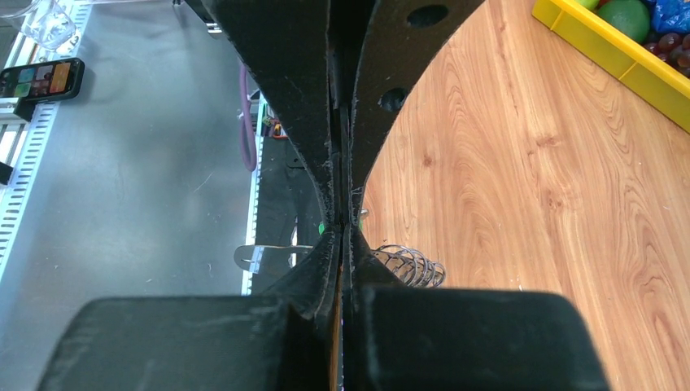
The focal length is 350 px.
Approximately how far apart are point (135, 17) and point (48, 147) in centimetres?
27.5

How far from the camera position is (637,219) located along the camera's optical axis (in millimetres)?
436

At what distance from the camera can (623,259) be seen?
16.53 inches

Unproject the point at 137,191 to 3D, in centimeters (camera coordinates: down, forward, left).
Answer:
(-0.3, 50.1, 29.5)

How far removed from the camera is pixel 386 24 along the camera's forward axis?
6.6 centimetres

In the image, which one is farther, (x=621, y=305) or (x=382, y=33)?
(x=621, y=305)

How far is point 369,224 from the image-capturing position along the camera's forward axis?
1.510 ft

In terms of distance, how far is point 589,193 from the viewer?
17.78 inches

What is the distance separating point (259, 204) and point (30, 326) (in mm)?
327

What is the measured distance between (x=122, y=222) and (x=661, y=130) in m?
0.756

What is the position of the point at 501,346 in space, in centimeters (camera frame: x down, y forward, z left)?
(1.4, 3.1, -1.4)

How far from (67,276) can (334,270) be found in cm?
52.8

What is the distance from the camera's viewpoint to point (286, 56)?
0.071 m

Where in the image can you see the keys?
[321,230]

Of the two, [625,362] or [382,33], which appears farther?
[625,362]

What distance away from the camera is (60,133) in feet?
1.795

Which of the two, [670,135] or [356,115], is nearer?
[356,115]

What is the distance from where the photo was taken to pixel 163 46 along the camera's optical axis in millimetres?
595
